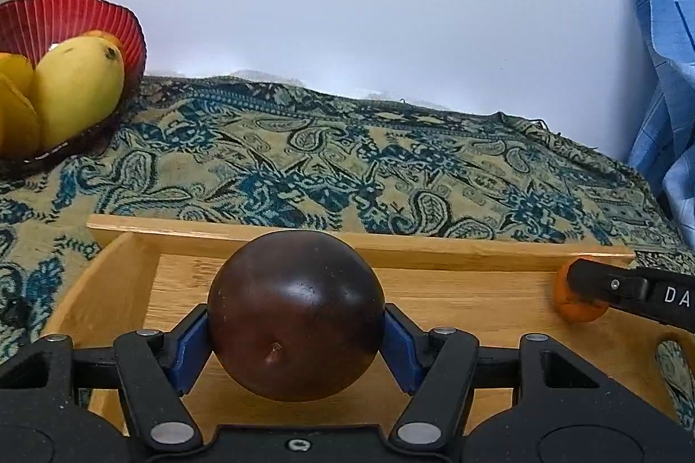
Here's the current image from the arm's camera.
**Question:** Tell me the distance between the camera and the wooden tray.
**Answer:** Roughly 21.6 cm.

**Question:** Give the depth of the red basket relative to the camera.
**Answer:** Roughly 35.0 cm.

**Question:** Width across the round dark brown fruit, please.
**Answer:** Roughly 5.6 cm.

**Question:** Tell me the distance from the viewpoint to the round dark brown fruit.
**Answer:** Roughly 12.1 cm.

